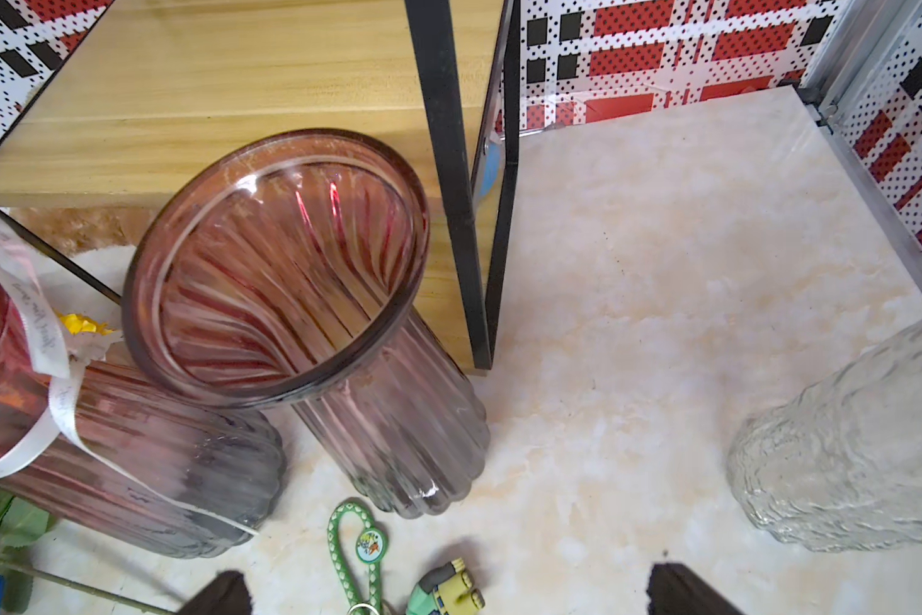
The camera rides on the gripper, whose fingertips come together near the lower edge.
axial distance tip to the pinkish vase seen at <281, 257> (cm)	10.3
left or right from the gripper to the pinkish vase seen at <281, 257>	left
